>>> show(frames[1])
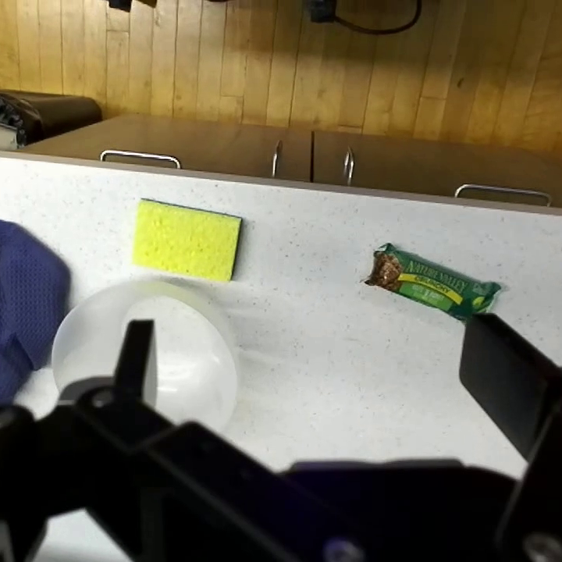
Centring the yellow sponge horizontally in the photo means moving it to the right.
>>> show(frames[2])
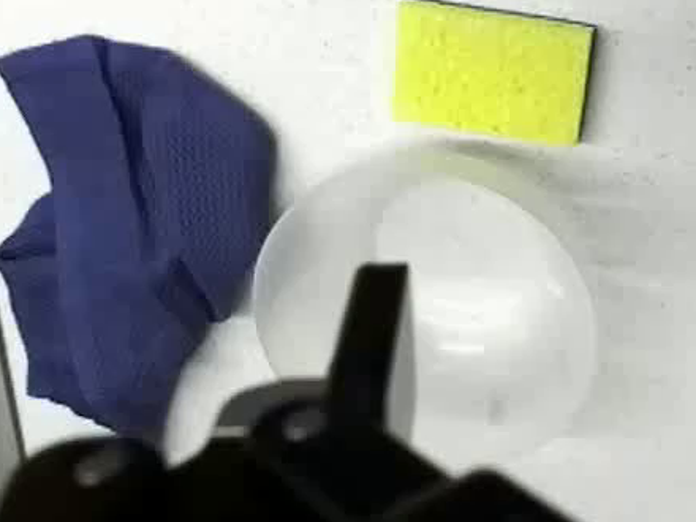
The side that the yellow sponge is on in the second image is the right.
